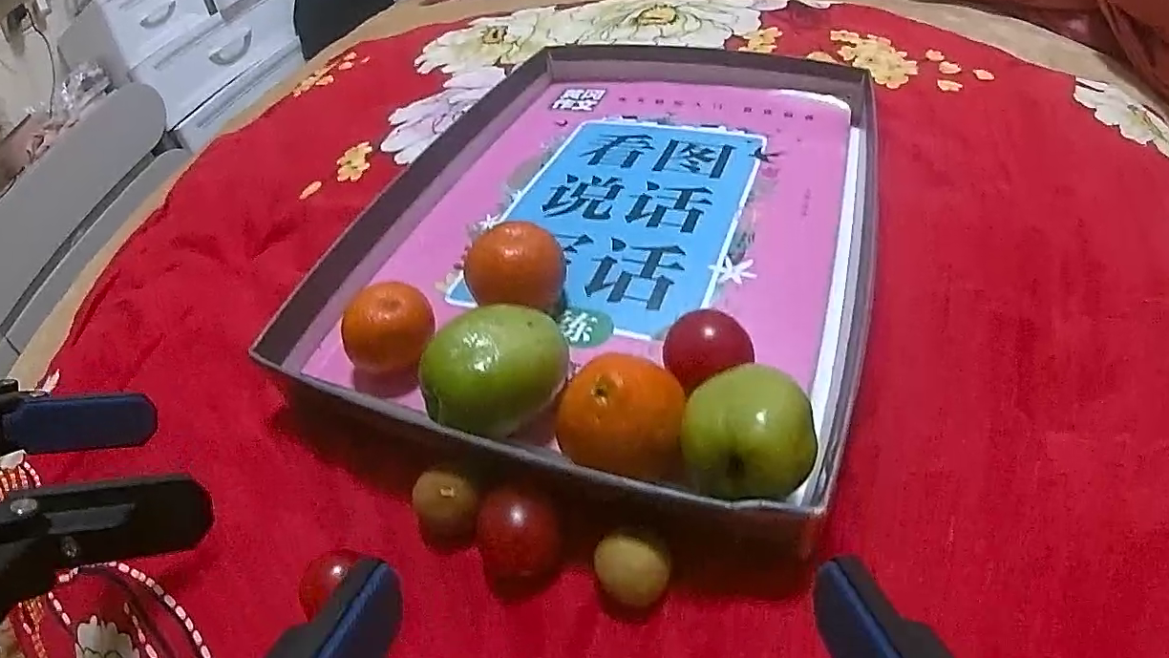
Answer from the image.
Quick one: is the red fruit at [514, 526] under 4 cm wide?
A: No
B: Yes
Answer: B
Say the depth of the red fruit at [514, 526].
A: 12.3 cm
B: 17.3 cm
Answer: B
